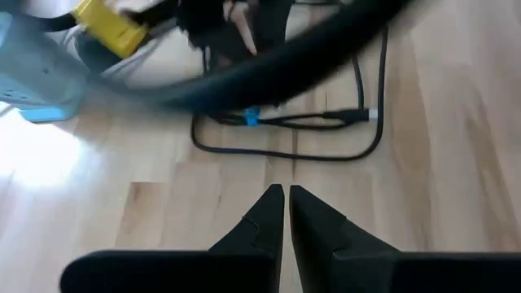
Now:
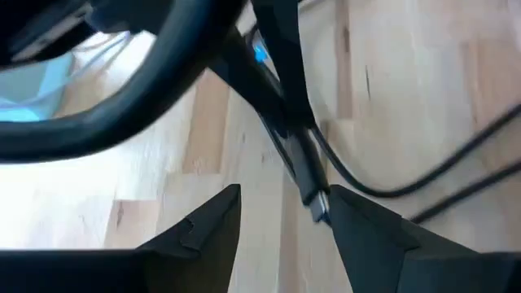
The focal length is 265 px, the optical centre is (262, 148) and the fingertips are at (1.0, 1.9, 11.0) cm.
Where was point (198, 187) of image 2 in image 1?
[201, 172]
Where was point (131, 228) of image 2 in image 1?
[146, 205]
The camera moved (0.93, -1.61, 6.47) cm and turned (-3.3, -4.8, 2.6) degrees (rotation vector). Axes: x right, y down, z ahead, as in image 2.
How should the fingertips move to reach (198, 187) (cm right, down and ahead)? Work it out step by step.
Match in image 1: (201, 172)
Lens distortion: small
Corrected for the turn = (201, 172) rotated by (3.3, 4.8, -2.6) degrees = (225, 159)
Parallax in y = 159 − 187 = -28 px
Pixels from centre = 159 − 148 = 11 px
Depth = (focal length × move down − pixels from centre × move ahead) / parallax = (265 × (-1.61) − 11 × 6.47) / (-28) = (-426.65 − 71.17) / (-28) = -497.82 / (-28) = 17.8 cm
Right of the camera = (x − centre x) × depth / focal length = (198 − 262) × 17.8 / 265 = -4.3 cm
Down from the camera = (y − centre y) × depth / focal length = (187 − 148) × 17.8 / 265 = 2.6 cm
Offset = (right, down, depth) − fingertips = (-4.3, 2.6, 17.8) − (1.0, 1.9, 11.0) = (-5.3, 0.7, 6.8) cm
Is that point where the fingertips would close? no
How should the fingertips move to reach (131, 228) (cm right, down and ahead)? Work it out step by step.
Match in image 1: (146, 205)
Lens distortion: small
Corrected for the turn = (146, 205) rotated by (3.3, 4.8, -2.6) degrees = (175, 192)
Parallax in x = 175 − 131 = 44 px
Pixels from centre = 175 − 262 = -87 px
Depth = (focal length × move right − pixels from centre × move ahead) / parallax = (265 × 0.93 − (-87) × 6.47) / 44 = (246.45 − (-562.89)) / 44 = 809.34 / 44 = 18.4 cm
Right of the camera = (x − centre x) × depth / focal length = (131 − 262) × 18.4 / 265 = -9.1 cm
Down from the camera = (y − centre y) × depth / focal length = (228 − 148) × 18.4 / 265 = 5.6 cm
Offset = (right, down, depth) − fingertips = (-9.1, 5.6, 18.4) − (1.0, 1.9, 11.0) = (-10.1, 3.7, 7.4) cm
Is that point where the fingertips would close? no
